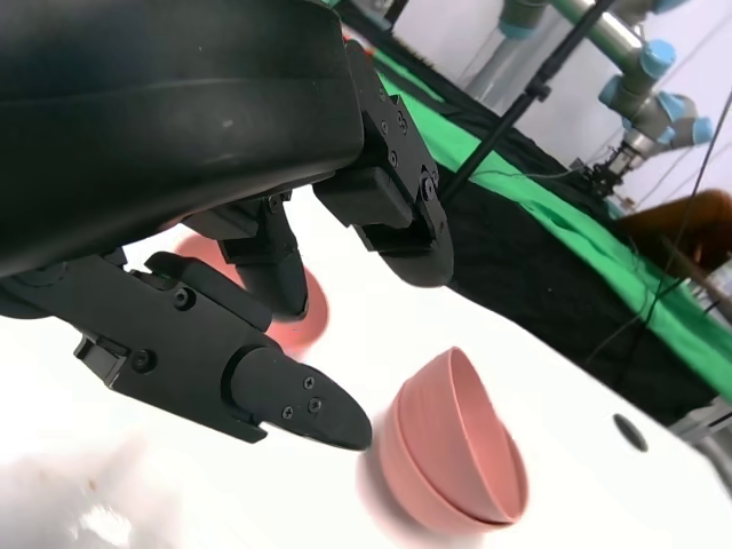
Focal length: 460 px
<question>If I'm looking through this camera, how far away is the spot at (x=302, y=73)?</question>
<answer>7.3 cm.</answer>
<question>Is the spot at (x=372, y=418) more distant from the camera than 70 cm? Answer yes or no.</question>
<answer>No.</answer>
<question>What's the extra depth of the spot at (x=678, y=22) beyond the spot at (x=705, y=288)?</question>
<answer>52.4 cm.</answer>
